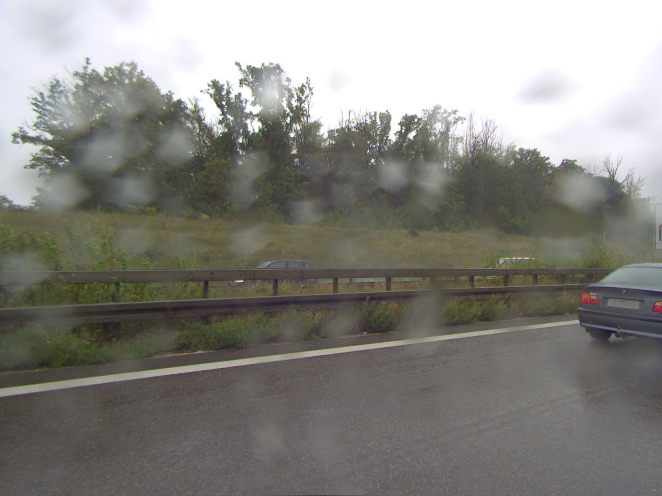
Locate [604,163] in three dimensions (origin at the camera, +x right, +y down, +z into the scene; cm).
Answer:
(1269, -377, 1913)

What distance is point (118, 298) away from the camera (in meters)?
6.04

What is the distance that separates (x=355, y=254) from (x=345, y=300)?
31109 mm

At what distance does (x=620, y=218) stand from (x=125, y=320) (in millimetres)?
21014

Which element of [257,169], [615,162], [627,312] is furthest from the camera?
[257,169]

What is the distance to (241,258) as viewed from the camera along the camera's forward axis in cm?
3222

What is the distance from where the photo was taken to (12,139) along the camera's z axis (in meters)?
38.3

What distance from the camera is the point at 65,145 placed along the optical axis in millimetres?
38609

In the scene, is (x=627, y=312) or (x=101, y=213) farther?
(x=101, y=213)

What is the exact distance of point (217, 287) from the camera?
27.8ft

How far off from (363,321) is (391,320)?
0.59 meters

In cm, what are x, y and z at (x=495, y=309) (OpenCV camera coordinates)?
(393, 142, 980)

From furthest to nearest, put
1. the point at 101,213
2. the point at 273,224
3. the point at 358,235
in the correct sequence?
the point at 358,235 → the point at 273,224 → the point at 101,213

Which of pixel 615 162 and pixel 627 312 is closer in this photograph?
pixel 627 312

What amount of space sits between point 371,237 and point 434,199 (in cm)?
2843

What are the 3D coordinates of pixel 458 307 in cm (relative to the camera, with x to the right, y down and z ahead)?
(287, 128, 920)

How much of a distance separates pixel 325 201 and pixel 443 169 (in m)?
21.7

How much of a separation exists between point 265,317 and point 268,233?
3136cm

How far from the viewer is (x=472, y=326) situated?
9.13 meters

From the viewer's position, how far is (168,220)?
35.6 meters

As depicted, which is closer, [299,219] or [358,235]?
[358,235]

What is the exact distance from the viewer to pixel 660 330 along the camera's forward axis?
582cm

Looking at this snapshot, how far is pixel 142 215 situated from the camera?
3553 centimetres
